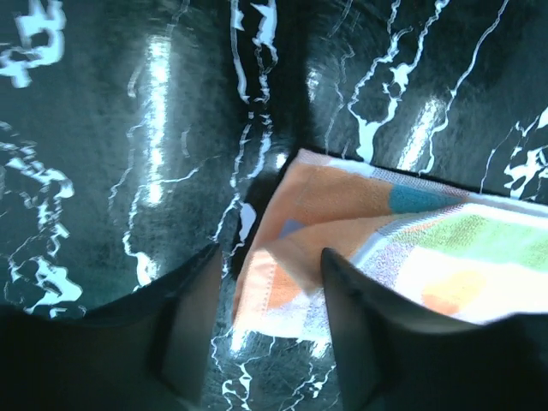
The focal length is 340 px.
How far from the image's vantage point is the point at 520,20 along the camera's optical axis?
144mm

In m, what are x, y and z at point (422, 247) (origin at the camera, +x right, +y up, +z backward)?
(0.088, -0.023, -0.198)

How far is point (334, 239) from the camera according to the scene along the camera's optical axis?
0.594ft

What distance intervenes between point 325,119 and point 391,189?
2.23 inches

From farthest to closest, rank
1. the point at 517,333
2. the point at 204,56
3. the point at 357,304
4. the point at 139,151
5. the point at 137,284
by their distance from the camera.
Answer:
the point at 137,284, the point at 139,151, the point at 204,56, the point at 357,304, the point at 517,333

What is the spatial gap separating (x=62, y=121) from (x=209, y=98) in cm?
6.9

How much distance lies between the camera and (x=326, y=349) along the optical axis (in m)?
0.27

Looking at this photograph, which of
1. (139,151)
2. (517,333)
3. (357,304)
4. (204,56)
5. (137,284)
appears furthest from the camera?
(137,284)

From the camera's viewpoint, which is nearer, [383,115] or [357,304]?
[357,304]

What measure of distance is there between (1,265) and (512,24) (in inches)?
11.71

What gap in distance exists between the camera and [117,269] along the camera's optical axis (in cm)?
20.7

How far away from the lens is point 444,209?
0.19 m

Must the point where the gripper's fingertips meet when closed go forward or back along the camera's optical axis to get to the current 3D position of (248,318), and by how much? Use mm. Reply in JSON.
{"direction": "forward", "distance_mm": 35}

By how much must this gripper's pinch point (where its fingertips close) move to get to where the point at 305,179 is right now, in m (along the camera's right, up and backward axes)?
(0.018, 0.035, -0.029)

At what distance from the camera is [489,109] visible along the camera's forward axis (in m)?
0.17

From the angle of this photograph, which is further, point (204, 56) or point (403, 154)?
point (403, 154)

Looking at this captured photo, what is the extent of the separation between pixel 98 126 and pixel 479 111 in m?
0.19

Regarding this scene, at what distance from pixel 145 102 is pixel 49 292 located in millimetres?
149

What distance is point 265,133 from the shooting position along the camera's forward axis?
0.540 ft

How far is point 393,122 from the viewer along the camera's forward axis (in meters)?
0.17

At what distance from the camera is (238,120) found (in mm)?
160

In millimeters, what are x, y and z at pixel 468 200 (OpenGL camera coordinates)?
(110, 4, -189)

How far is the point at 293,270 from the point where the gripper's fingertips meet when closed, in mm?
17

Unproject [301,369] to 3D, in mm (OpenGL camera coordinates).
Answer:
(23, -137, -282)

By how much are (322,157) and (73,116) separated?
0.396 ft

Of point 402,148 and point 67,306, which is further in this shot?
point 67,306

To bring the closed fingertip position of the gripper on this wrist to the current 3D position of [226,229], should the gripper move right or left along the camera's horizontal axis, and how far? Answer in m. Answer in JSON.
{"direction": "left", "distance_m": 0.027}
